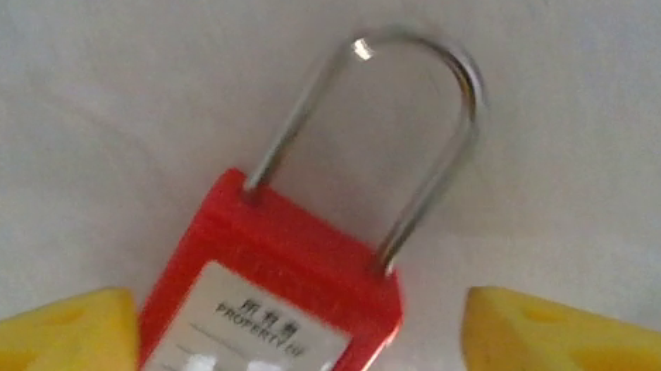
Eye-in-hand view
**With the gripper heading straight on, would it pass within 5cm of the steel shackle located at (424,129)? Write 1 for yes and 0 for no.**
1

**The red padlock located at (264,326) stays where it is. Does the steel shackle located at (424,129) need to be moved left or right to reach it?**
left

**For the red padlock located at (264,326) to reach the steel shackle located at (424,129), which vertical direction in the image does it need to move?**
up

